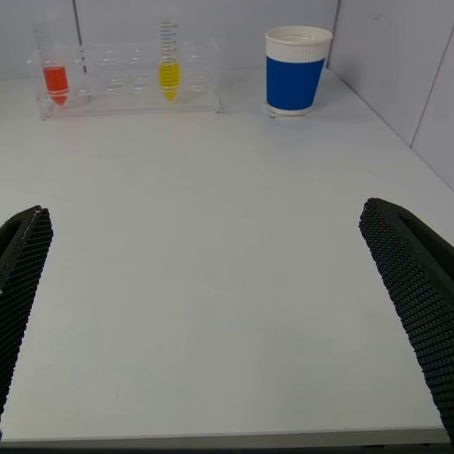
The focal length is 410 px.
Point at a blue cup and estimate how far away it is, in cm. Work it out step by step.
Pixel: (299, 45)
Endpoints: (299, 26), (299, 115)
Span in pixels = 115 − 26 = 89 px
Physical span ≈ 10.8 cm
Distance from the camera = focal length × physical span / span in pixels = 410 × 10.8 / 89 = 49.8 cm
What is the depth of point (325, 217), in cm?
35.1
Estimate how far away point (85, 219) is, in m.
0.36
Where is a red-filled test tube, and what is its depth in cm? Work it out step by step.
Pixel: (55, 74)
Endpoints: (53, 65), (60, 105)
Span in pixels = √((60 − 53)² + (105 − 65)²) = 41 px
Physical span ≈ 4.9 cm
Distance from the camera = focal length × physical span / span in pixels = 410 × 4.9 / 41 = 49.0 cm
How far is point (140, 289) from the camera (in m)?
0.29
